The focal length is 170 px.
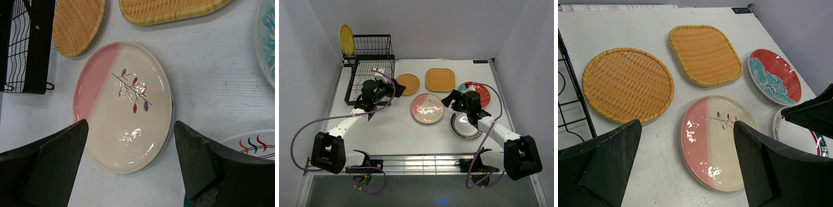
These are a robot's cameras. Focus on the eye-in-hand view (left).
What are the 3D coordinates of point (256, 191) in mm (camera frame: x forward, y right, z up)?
(52, 37, -27)

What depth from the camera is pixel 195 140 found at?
3.83 inches

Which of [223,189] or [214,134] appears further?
[214,134]

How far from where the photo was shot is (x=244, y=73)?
0.192 meters

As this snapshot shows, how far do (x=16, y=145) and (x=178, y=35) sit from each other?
60.1 centimetres

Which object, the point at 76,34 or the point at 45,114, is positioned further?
the point at 45,114

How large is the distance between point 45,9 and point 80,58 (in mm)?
156

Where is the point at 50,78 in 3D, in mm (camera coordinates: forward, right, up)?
(449, -235, 75)

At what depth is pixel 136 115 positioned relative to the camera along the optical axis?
0.252 meters

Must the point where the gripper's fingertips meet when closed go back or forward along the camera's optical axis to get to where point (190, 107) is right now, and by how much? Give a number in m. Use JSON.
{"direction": "forward", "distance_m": 0.077}

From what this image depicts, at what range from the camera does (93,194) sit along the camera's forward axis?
12.76 inches

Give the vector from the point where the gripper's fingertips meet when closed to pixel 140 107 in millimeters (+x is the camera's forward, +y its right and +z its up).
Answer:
(99, 11, 15)

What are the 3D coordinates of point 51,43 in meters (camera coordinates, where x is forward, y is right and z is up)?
(0.451, -0.232, 0.168)

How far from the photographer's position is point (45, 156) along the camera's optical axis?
0.082 metres

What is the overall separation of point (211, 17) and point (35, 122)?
498mm

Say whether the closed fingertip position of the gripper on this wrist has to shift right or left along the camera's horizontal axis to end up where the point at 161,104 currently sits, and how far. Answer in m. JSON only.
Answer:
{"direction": "right", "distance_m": 0.038}

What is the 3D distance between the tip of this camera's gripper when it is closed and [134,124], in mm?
105

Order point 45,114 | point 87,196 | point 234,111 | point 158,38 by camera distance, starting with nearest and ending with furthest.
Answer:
point 234,111 < point 158,38 < point 87,196 < point 45,114

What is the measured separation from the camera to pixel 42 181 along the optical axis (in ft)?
0.260

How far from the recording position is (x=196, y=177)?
9.4 centimetres

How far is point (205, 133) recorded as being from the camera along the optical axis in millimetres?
213

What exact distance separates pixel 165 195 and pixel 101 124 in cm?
15.1

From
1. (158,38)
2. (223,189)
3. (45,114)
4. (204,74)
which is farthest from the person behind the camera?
(45,114)

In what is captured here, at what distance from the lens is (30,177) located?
71 mm

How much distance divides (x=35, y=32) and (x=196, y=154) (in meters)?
0.439

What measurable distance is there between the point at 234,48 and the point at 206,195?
0.599 ft

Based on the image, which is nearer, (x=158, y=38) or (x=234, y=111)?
(x=234, y=111)
